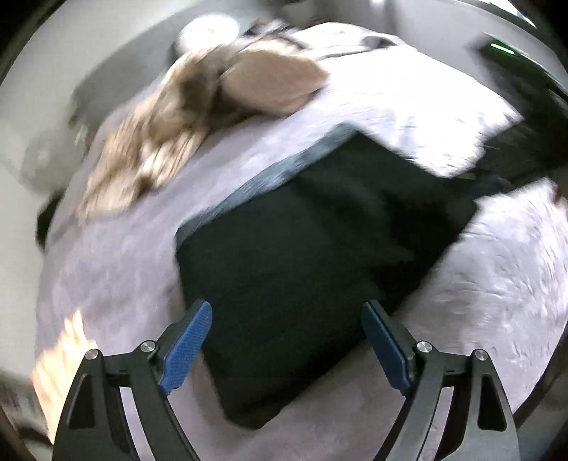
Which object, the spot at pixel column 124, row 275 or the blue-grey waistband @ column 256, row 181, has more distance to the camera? spot at pixel column 124, row 275
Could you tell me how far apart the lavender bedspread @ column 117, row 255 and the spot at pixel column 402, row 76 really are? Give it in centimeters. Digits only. 69
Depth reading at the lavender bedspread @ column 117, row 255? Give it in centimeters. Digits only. 30
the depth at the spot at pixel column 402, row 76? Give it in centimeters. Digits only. 34
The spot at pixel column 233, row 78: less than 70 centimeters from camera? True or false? true
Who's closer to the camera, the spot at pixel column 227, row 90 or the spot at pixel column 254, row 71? spot at pixel column 254, row 71
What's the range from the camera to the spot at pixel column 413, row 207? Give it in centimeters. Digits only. 17
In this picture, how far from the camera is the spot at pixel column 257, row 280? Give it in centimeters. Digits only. 18
